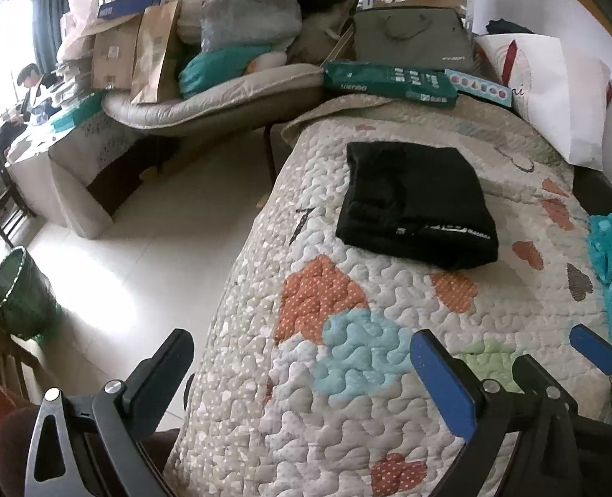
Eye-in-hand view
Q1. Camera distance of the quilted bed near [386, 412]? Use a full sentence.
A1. Looking through the camera, the quilted bed near [386, 412] is about 6.4 in away.

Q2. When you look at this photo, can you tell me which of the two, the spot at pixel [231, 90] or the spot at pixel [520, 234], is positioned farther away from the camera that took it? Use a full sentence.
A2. Of the spot at pixel [231, 90] and the spot at pixel [520, 234], the camera is farther from the spot at pixel [231, 90].

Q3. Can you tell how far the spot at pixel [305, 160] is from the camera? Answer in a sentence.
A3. The camera's distance to the spot at pixel [305, 160] comes out to 16.4 in.

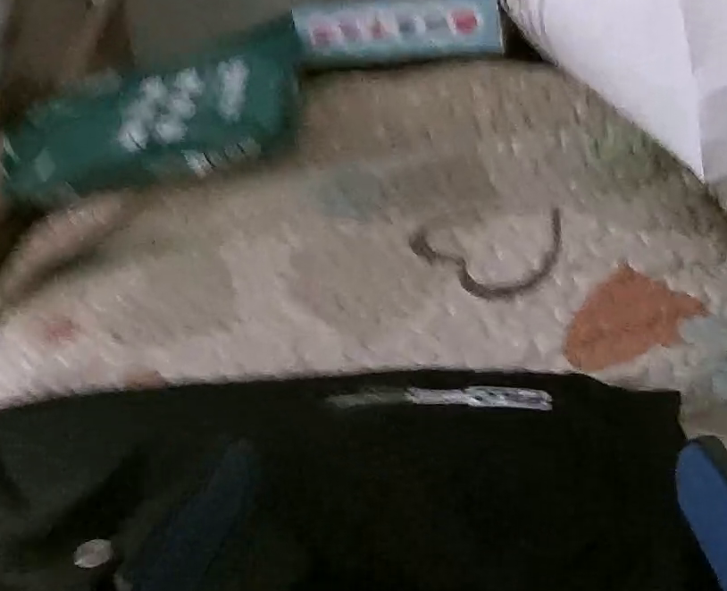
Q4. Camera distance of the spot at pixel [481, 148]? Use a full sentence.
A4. Looking through the camera, the spot at pixel [481, 148] is about 18.3 in away.

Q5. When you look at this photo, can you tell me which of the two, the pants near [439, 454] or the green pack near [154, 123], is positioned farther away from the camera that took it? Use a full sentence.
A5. Of the pants near [439, 454] and the green pack near [154, 123], the camera is farther from the green pack.

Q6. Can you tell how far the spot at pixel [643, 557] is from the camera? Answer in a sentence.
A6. The camera's distance to the spot at pixel [643, 557] comes out to 8.7 in.

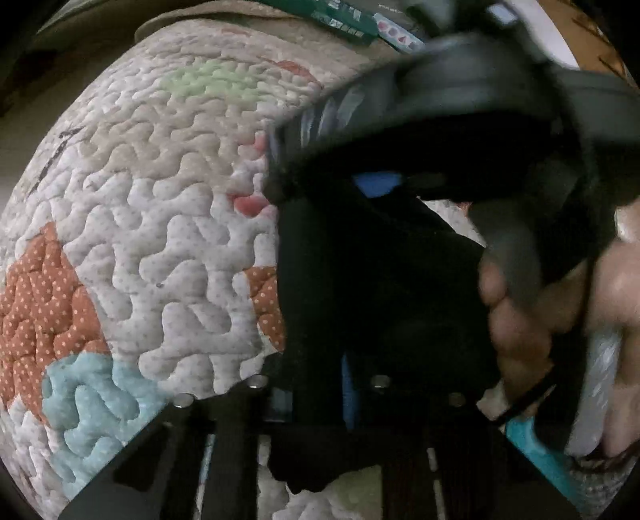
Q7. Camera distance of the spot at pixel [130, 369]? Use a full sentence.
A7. Looking through the camera, the spot at pixel [130, 369] is about 2.9 in away.

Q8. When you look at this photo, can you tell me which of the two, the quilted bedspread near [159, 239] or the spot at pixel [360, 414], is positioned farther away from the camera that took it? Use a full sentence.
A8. Of the quilted bedspread near [159, 239] and the spot at pixel [360, 414], the camera is farther from the quilted bedspread near [159, 239].

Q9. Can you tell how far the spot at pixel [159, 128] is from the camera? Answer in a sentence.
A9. The camera's distance to the spot at pixel [159, 128] comes out to 4.5 in.

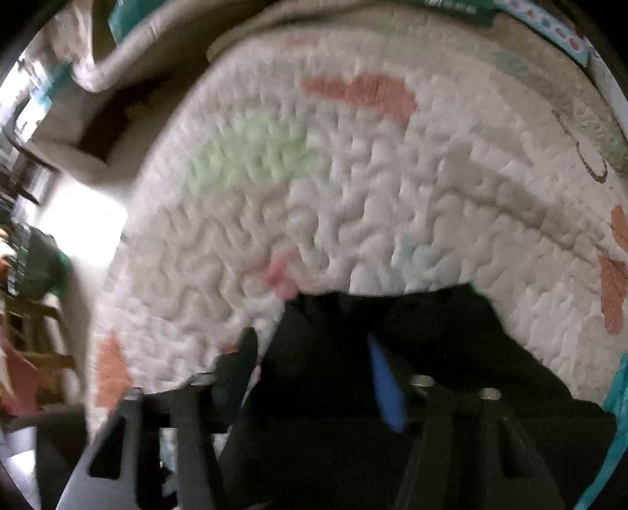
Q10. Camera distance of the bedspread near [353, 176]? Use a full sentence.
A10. Looking through the camera, the bedspread near [353, 176] is about 5.7 in away.

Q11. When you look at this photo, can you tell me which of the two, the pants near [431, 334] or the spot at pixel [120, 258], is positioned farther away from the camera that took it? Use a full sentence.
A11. Of the pants near [431, 334] and the spot at pixel [120, 258], the camera is farther from the spot at pixel [120, 258].

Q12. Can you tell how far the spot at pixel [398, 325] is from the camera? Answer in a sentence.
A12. The camera's distance to the spot at pixel [398, 325] comes out to 4.5 in.

